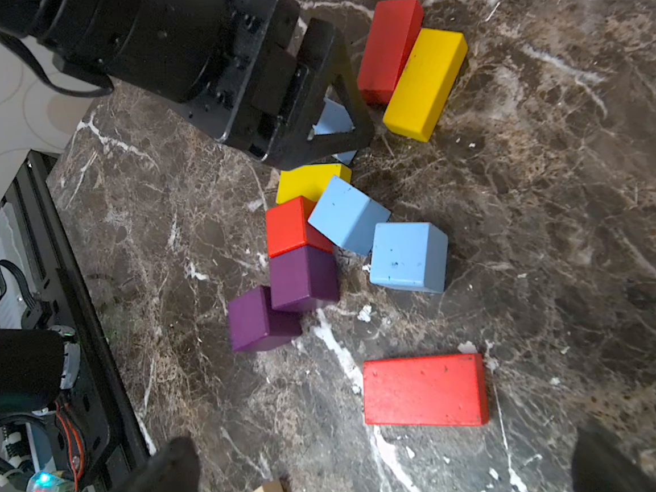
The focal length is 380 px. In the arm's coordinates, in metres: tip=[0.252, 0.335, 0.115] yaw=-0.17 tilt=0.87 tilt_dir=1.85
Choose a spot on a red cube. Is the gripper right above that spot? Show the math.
Red cube: at (292, 226)
Where the gripper would land: (475, 414)
Error right in the image: about -0.099 m
Error up in the image: about 0.092 m
Image right, in the arm's axes = (cos(yaw), sin(yaw)) = (cos(-0.17), sin(-0.17)) = (0.986, -0.169)
Image up, in the arm's axes = (-sin(yaw), cos(yaw)) = (0.169, 0.986)
Move = error right * image right + error up * image up = -0.099 * (0.986, -0.169) + 0.092 * (0.169, 0.986) = (-0.082, 0.107) m
Target = tip + move = (0.252, 0.335) + (-0.082, 0.107) = (0.170, 0.442) m
Length of the move = sqrt((-0.082)^2 + 0.107^2) = 0.135 m
Lined up (within 0.02 m)? 0.135 >= 0.02, so no
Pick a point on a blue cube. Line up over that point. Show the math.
Blue cube: at (348, 221)
Where the gripper would land: (475, 414)
Error right in the image: about -0.060 m
Error up in the image: about 0.088 m
Image right, in the arm's axes = (cos(yaw), sin(yaw)) = (cos(-0.17), sin(-0.17)) = (0.986, -0.169)
Image up, in the arm's axes = (-sin(yaw), cos(yaw)) = (0.169, 0.986)
Move = error right * image right + error up * image up = -0.060 * (0.986, -0.169) + 0.088 * (0.169, 0.986) = (-0.044, 0.097) m
Target = tip + move = (0.252, 0.335) + (-0.044, 0.097) = (0.208, 0.432) m
Length of the move = sqrt((-0.044)^2 + 0.097^2) = 0.107 m
Already lined up (within 0.02 m)? 0.107 >= 0.02, so no
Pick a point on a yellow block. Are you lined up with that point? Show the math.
Yellow block: at (313, 179)
Where the gripper would land: (475, 414)
Error right in the image: about -0.098 m
Error up in the image: about 0.125 m
Image right, in the arm's axes = (cos(yaw), sin(yaw)) = (cos(-0.17), sin(-0.17)) = (0.986, -0.169)
Image up, in the arm's axes = (-sin(yaw), cos(yaw)) = (0.169, 0.986)
Move = error right * image right + error up * image up = -0.098 * (0.986, -0.169) + 0.125 * (0.169, 0.986) = (-0.076, 0.140) m
Target = tip + move = (0.252, 0.335) + (-0.076, 0.140) = (0.176, 0.475) m
Length of the move = sqrt((-0.076)^2 + 0.140^2) = 0.159 m
Lined up (within 0.02 m)? 0.159 >= 0.02, so no
